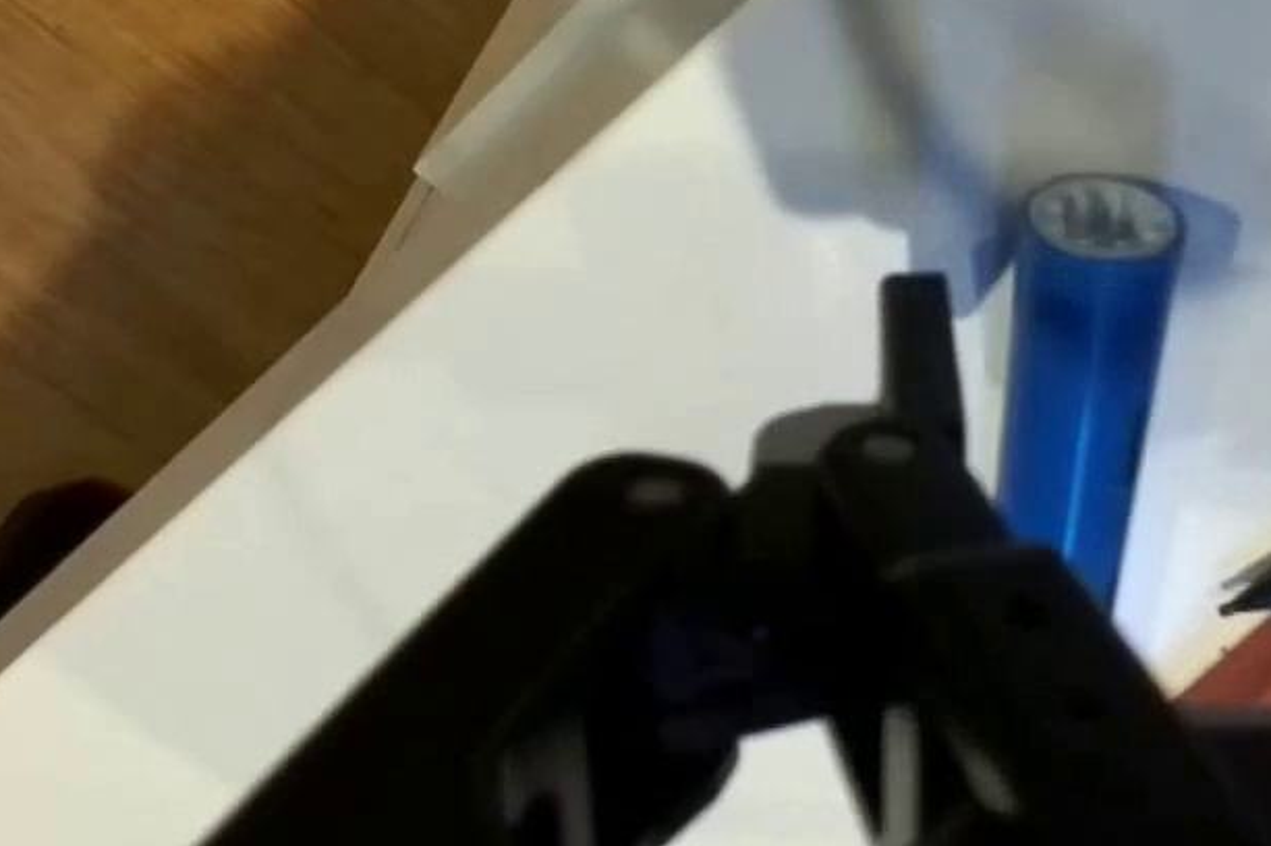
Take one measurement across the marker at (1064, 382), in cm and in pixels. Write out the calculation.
Physical size ~ 1.7 cm
Endpoints: (1009, 372), (1153, 400)
Size in pixels = sqrt((1153 - 1009)**2 + (400 - 372)**2) = 147 px
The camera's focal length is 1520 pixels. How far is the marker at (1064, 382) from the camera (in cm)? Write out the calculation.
Depth = focal length * physical size / size in pixels = 1520 * 1.7 / 147 = 17.6 cm
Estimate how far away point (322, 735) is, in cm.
9.3
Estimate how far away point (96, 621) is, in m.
0.224
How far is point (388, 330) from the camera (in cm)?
19.3
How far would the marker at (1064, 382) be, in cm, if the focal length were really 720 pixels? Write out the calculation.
Depth = focal length * physical size / size in pixels = 720 * 1.7 / 147 = 8.3 cm
